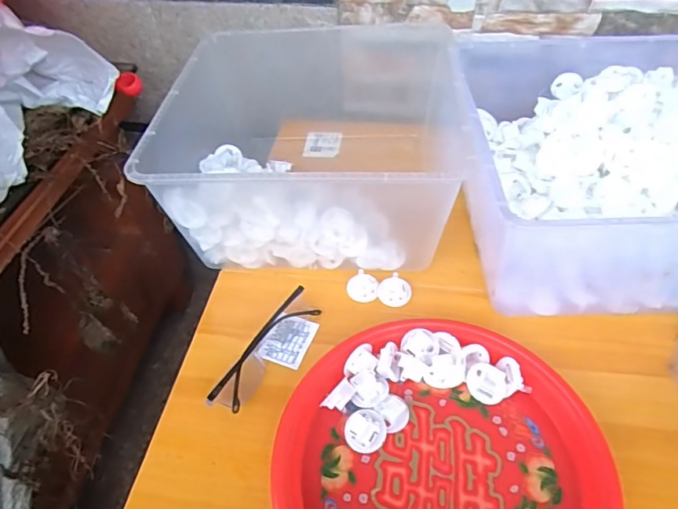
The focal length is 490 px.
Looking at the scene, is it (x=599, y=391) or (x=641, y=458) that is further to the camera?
(x=599, y=391)

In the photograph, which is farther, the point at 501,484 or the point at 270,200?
the point at 270,200

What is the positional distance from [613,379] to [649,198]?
0.184 m

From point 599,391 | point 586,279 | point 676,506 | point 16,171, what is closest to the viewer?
point 676,506

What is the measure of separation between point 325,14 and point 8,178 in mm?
442

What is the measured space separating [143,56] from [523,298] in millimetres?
680

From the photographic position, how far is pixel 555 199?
1.636 feet

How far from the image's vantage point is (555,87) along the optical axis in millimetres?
561

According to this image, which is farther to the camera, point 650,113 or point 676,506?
point 650,113

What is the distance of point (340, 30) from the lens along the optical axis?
2.232ft

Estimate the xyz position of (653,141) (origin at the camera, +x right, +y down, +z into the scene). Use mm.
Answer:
(312, -112, 482)

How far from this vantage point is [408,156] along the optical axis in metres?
0.636

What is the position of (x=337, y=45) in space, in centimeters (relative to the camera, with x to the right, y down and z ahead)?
(-0.3, -30.0, 69.7)

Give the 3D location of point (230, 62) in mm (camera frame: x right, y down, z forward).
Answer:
(-146, -258, 655)

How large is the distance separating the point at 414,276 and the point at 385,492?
20.8cm

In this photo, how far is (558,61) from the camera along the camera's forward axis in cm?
63.8

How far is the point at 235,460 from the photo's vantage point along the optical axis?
38.6 centimetres

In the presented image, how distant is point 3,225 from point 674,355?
2.239 ft

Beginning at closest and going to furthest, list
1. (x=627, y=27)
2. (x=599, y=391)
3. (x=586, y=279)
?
1. (x=599, y=391)
2. (x=586, y=279)
3. (x=627, y=27)

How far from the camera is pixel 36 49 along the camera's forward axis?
617mm

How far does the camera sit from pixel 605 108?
0.515m

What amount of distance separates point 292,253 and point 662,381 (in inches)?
13.73

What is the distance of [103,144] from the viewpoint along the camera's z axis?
70.2cm
